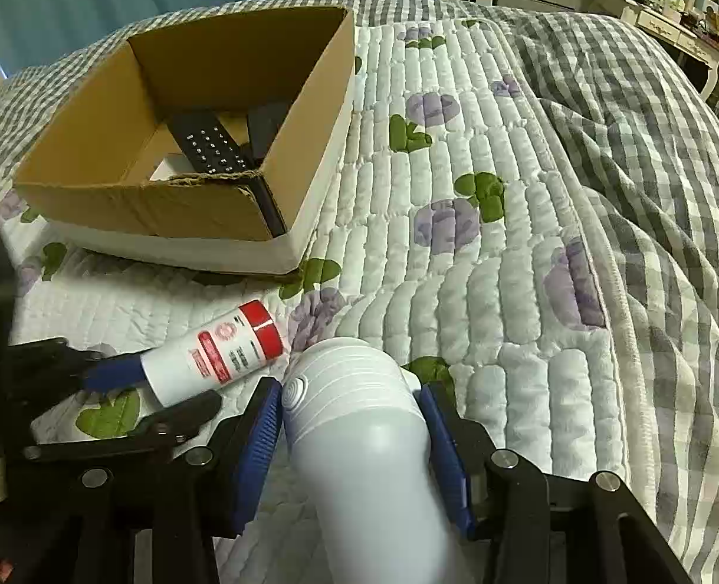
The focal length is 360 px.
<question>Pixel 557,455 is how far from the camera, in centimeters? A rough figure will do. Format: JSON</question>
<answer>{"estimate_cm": 9}</answer>
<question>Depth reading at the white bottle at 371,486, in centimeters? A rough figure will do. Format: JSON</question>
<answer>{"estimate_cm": 8}</answer>
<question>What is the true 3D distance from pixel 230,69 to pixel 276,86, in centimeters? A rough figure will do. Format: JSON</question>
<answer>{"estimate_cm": 5}</answer>
